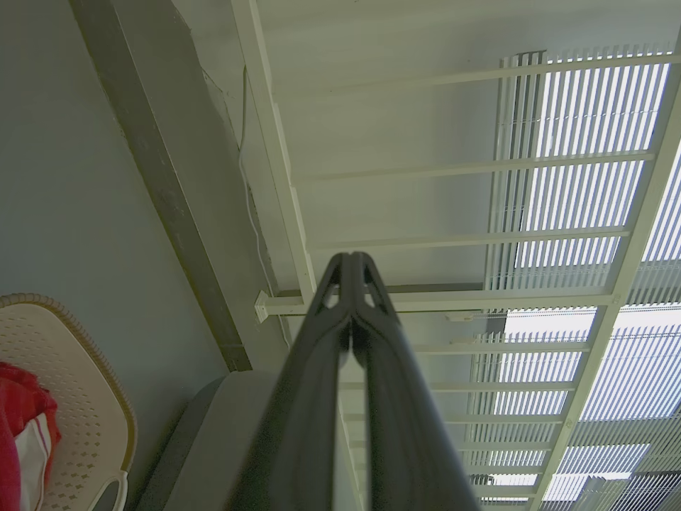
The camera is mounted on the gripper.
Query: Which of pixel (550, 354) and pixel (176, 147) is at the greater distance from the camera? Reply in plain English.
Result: From the camera's viewpoint, the farther of pixel (550, 354) and pixel (176, 147) is pixel (550, 354).
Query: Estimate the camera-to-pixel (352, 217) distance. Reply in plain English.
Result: Pixel (352, 217) has a depth from the camera of 43.1 inches.
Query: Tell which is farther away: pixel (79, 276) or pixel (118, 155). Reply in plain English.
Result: Looking at pixel (79, 276) and pixel (118, 155), the one further back is pixel (118, 155).
